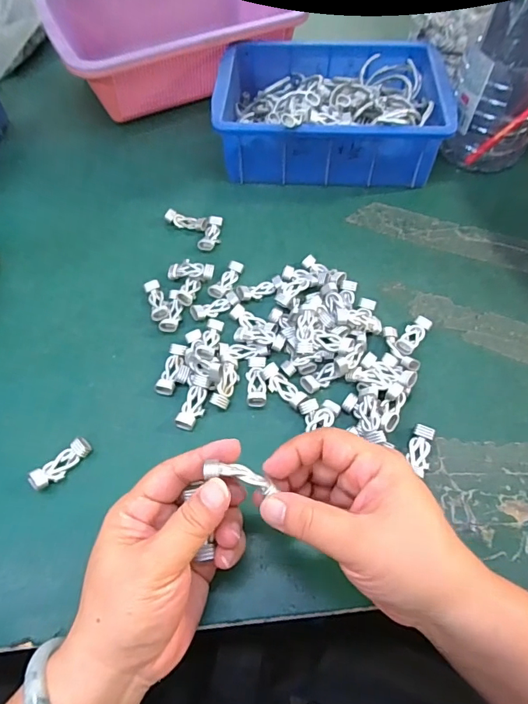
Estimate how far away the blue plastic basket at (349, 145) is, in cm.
49.8
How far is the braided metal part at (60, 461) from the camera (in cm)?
32.0
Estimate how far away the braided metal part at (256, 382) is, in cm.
35.5
